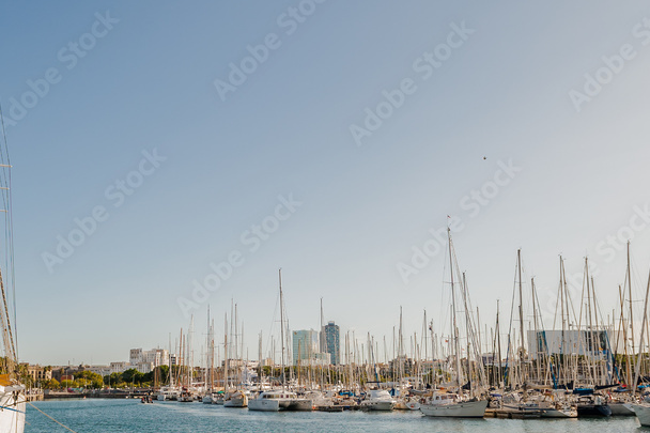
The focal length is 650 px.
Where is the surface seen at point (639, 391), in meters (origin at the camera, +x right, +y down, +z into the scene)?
(35.64, 19.89, 71.93)

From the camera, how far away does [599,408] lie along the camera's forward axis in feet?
217

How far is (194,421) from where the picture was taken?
77141 millimetres

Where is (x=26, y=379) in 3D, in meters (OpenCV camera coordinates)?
(-29.20, 15.98, 63.47)

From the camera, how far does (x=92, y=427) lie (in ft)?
230

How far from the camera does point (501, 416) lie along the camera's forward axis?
67498mm

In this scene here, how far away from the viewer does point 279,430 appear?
60043 mm

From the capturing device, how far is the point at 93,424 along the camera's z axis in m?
73.7

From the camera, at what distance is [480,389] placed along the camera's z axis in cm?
7648

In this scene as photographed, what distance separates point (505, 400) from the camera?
240ft

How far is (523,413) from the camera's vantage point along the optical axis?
66676 mm

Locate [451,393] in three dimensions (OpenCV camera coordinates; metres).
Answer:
(15.51, 21.77, 78.18)
